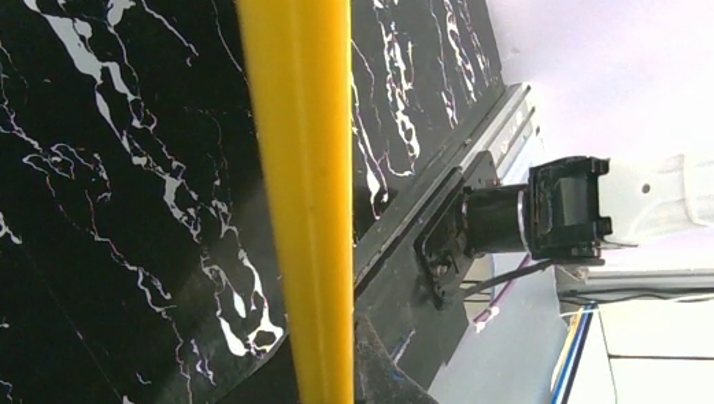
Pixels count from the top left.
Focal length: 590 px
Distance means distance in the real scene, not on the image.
| Distance (the spot at 141,63, the spot at 585,403) | 80.0 centimetres. |
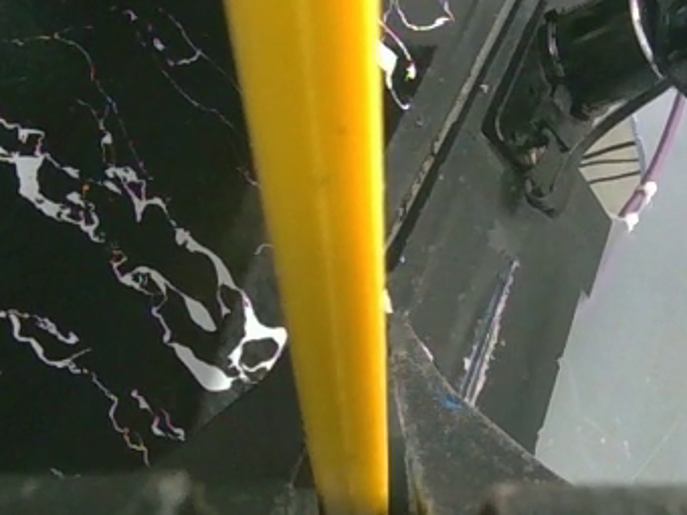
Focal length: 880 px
| Distance (the spot at 441,350, the spot at 633,318) | 18.4 centimetres. |
